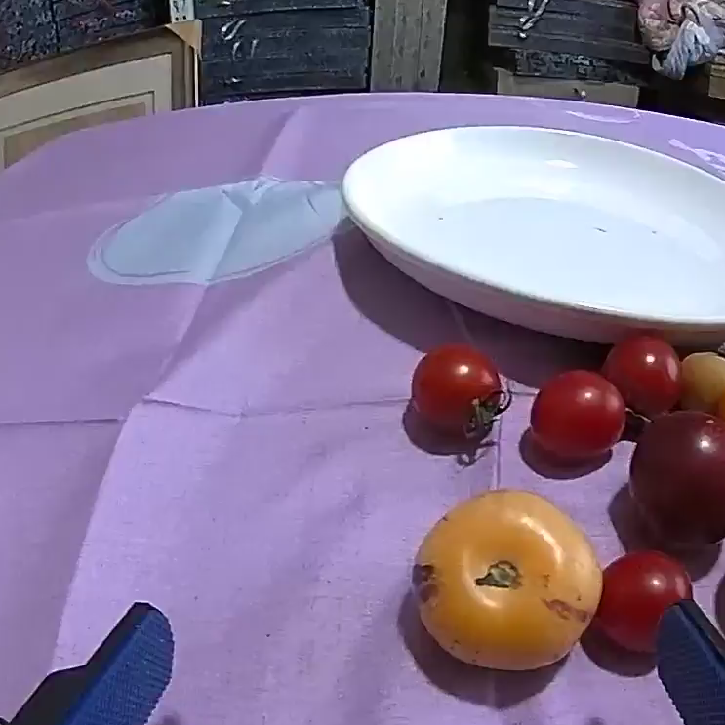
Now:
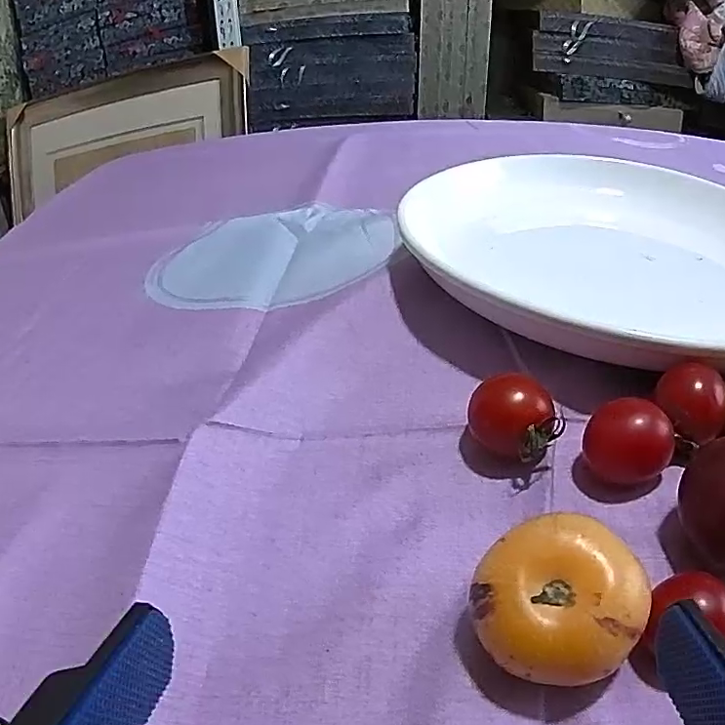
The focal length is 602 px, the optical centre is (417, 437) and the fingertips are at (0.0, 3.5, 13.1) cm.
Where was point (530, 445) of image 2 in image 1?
[475, 419]
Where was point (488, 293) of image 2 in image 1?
[435, 264]
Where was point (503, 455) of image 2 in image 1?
[447, 430]
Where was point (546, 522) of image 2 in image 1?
[492, 500]
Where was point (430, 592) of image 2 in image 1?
[373, 573]
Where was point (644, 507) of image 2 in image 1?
[594, 483]
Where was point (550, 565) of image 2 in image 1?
[496, 545]
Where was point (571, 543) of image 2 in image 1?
[517, 522]
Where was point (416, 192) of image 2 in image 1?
[362, 163]
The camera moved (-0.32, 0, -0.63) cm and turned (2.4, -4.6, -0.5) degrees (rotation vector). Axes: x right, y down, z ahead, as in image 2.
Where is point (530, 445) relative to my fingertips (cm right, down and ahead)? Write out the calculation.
In image 1: (475, 419)
Lens distortion: small
With the camera's turn undone = (475, 419) rotated by (-2.4, 4.6, 0.5) degrees = (524, 445)
Disparity in x = 524 - 530 = -6 px, too small to triangulate
Estimated depth ~ 19.7 cm
Right of the camera = (x - centre x) * depth / focal length = (530 - 417) * 19.7 / 602 = 3.7 cm
Down from the camera = (y - centre y) * depth / focal length = (445 - 437) * 19.7 / 602 = 0.3 cm
Offset = (right, down, depth) - fingertips = (3.7, 0.3, 19.7) - (0.0, 3.5, 13.1) = (3.7, -3.2, 6.6) cm
Between the fingers? no
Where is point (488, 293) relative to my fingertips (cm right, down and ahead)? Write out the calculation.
In image 1: (435, 264)
Lens distortion: small
With the camera's turn undone = (435, 264) rotated by (-2.4, 4.6, 0.5) degrees = (485, 290)
Disparity in x = 485 - 488 = -3 px, too small to triangulate
Estimated depth ~ 23.2 cm
Right of the camera ~ 2.8 cm
Down from the camera ~ -5.7 cm
Offset = (right, down, depth) - fingertips = (2.8, -5.7, 23.2) - (0.0, 3.5, 13.1) = (2.8, -9.2, 10.1) cm
Between the fingers? no
